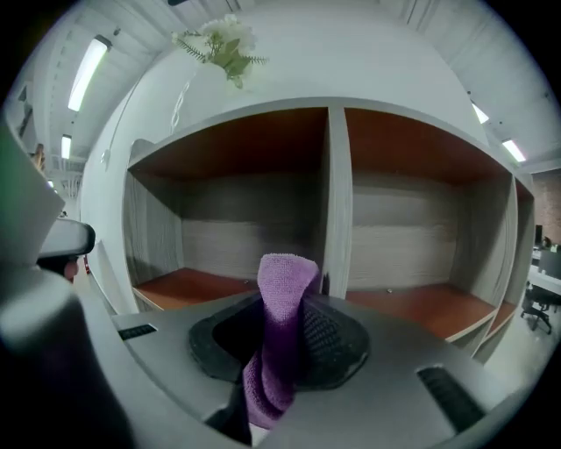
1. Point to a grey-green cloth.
There isn't a grey-green cloth in this view.
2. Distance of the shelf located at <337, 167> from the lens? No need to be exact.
Approximately 79 millimeters.
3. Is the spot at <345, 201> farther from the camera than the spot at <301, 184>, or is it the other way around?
I think the spot at <301, 184>.
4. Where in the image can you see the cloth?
<282, 290>
